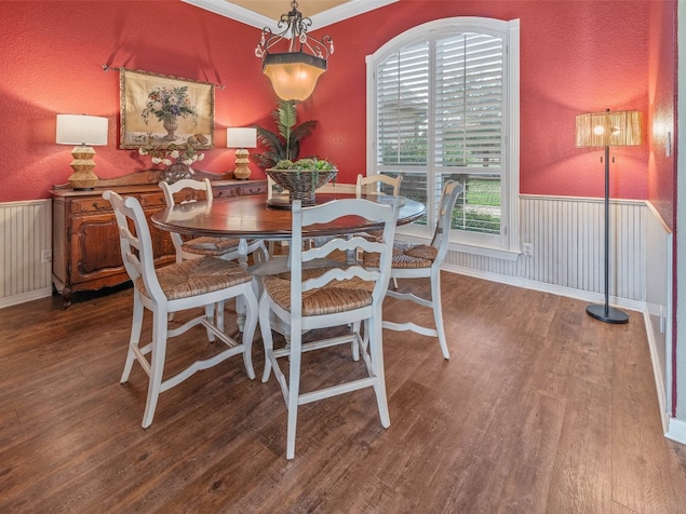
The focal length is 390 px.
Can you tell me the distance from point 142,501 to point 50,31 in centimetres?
369

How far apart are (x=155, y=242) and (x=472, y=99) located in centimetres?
317

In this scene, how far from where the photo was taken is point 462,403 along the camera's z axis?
5.95ft

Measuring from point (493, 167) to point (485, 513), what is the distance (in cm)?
300

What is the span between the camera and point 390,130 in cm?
430

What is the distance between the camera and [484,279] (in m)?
3.78

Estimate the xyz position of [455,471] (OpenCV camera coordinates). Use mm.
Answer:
(405, 772, 1409)

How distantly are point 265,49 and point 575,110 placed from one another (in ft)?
7.98

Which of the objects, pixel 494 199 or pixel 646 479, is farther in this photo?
pixel 494 199

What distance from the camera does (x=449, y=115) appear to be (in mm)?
3773

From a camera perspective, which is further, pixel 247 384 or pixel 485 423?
pixel 247 384

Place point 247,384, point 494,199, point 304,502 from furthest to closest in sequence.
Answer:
point 494,199, point 247,384, point 304,502

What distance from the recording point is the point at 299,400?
153cm

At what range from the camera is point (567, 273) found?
329cm

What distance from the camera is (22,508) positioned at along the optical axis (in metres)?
1.26

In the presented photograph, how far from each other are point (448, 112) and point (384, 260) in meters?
2.74

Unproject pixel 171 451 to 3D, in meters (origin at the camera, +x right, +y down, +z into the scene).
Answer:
(-0.66, 0.75, 1.51)

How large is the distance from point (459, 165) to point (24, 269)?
3915 mm

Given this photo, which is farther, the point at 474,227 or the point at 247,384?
the point at 474,227

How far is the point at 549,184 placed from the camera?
3327 millimetres

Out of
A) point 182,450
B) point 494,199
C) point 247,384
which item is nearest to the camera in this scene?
point 182,450

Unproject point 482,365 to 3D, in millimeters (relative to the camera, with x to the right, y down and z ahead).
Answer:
(769, 599, 2159)

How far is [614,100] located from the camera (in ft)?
9.58
